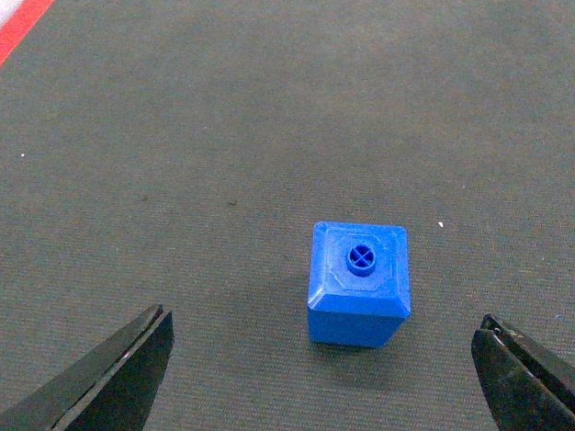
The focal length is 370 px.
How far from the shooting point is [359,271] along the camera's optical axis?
16.6 cm

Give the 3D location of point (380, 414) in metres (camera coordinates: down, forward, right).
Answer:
(0.111, 0.200, 0.052)

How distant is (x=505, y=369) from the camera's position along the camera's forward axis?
3.30 inches

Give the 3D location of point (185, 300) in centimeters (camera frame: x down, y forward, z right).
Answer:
(5.6, 24.4, -6.8)

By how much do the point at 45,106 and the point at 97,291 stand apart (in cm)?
21.9

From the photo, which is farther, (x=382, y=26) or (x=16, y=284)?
(x=382, y=26)

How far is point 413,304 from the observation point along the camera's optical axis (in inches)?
9.12

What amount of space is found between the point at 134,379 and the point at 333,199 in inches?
8.55

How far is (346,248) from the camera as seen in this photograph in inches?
7.01

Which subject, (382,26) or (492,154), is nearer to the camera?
(492,154)

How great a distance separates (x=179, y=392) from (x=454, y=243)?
202 mm

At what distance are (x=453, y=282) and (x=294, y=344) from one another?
111 millimetres

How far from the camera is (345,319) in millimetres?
172

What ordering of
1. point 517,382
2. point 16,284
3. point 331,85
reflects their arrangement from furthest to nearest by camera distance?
point 331,85
point 16,284
point 517,382

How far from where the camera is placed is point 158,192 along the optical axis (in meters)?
0.294

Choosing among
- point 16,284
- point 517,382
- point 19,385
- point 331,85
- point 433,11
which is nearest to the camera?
point 517,382

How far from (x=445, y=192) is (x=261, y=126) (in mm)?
164

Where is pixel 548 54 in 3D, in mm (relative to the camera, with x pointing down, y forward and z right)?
(-160, 363, 259)

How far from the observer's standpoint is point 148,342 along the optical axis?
0.085 metres

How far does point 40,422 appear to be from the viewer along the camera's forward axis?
60 millimetres

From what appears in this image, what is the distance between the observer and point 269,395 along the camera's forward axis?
20.9 cm

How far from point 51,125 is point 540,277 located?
0.418m

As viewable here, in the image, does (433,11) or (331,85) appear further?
(433,11)
